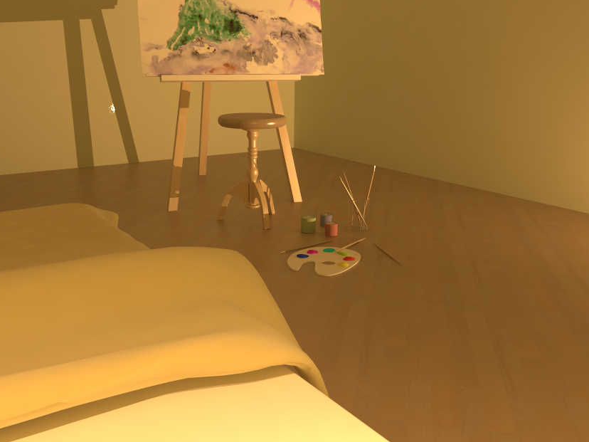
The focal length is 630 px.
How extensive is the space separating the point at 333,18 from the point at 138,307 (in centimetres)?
443

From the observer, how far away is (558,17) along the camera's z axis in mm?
3539

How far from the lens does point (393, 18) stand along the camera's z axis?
4.57 m

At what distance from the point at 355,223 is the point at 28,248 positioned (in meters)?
1.93

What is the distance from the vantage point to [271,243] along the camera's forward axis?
2934 millimetres

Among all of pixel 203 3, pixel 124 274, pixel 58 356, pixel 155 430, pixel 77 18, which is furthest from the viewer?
pixel 77 18

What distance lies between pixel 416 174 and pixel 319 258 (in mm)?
2097

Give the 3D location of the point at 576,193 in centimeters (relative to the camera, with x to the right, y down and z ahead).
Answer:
(160, -15, 361)

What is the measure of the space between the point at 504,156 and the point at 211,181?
6.29 feet

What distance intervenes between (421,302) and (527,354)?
0.46 m

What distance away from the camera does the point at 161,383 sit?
0.95 metres

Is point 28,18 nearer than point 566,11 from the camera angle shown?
No

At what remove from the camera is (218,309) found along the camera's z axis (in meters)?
1.12

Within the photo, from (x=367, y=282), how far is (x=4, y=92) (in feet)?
10.4

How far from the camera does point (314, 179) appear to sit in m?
4.40

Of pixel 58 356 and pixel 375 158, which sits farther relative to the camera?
pixel 375 158

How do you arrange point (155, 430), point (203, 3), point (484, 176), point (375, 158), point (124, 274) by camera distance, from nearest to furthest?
point (155, 430) < point (124, 274) < point (203, 3) < point (484, 176) < point (375, 158)

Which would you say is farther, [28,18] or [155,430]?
[28,18]

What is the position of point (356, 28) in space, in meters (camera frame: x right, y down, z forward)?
(0.49, -1.51, 4.91)

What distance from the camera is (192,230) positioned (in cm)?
312

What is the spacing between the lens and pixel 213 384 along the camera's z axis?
95cm

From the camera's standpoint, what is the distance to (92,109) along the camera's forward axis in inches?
185

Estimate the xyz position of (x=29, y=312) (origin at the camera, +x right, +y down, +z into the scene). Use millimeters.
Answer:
(-438, 150, 1036)
